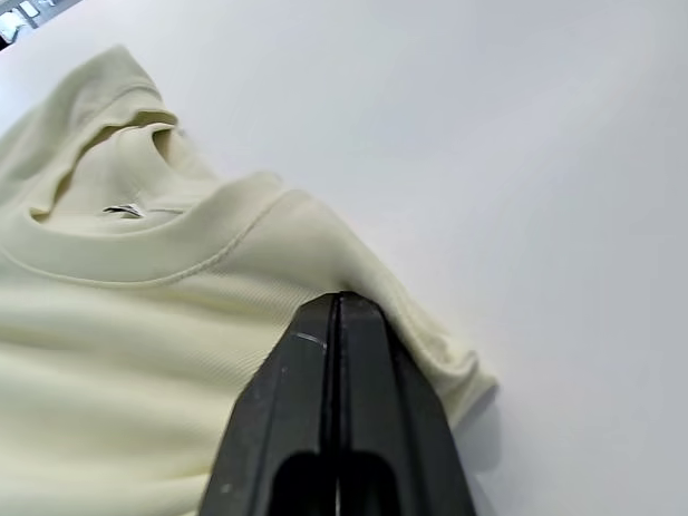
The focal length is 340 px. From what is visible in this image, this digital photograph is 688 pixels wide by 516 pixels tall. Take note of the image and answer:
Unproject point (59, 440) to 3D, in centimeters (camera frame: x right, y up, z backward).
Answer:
(-8.4, -5.4, -9.6)

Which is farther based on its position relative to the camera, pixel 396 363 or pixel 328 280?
pixel 328 280

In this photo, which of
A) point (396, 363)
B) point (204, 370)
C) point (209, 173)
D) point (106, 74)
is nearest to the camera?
point (396, 363)

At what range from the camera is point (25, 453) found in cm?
9.7

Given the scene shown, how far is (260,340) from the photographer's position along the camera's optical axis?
0.092 meters

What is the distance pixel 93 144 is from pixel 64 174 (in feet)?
0.072

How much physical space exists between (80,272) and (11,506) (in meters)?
0.078

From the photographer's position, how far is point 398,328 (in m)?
0.076

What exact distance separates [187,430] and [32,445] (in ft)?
0.188

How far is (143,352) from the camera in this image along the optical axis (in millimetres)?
101

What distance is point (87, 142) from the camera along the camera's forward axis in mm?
186

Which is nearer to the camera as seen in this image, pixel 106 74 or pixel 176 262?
pixel 176 262

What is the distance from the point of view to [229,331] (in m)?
0.096

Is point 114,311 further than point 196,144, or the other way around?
point 196,144

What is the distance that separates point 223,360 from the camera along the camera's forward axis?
9.2cm

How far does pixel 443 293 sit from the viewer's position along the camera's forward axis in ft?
0.291

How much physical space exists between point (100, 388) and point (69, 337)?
0.097ft

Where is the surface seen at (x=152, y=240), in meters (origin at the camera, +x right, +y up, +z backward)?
(-0.065, 0.006, -0.115)

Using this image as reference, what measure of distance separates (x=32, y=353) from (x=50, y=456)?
41 millimetres

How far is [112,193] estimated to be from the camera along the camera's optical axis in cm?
15.7

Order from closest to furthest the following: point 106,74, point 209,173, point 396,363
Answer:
point 396,363 < point 209,173 < point 106,74

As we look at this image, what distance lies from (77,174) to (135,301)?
110 millimetres

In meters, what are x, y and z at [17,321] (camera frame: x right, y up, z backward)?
(-0.126, -0.025, -0.128)
